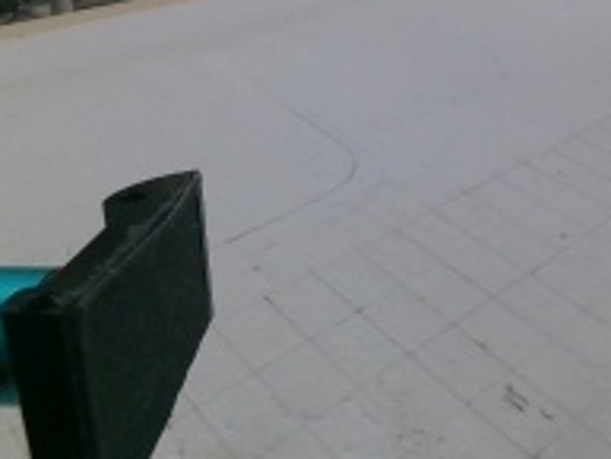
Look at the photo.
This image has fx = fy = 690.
Input: So how far away from us is the spot at pixel [26, 23] in this picture in mm? Return JSON.
Output: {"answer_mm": 421}
Input: As seen in the photo, which lies farther from the camera: the spot at pixel [422, 276] or the spot at pixel [7, 109]? Return JSON.
Output: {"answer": "spot at pixel [7, 109]"}
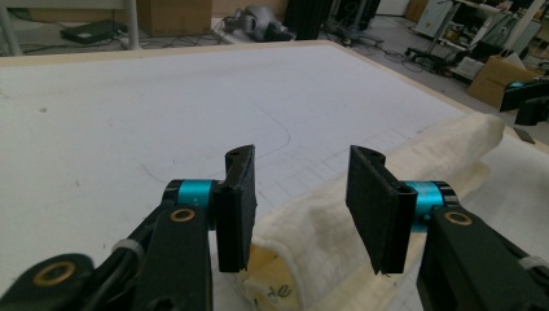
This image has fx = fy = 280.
Input: So how far away from us is the spot at pixel [299, 91] in this picture in mm? Return JSON.
Output: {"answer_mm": 383}
Input: As seen in the photo, which lies farther from the camera: the spot at pixel [144, 39] or the spot at pixel [339, 29]? Return JSON.
Output: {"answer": "spot at pixel [339, 29]"}
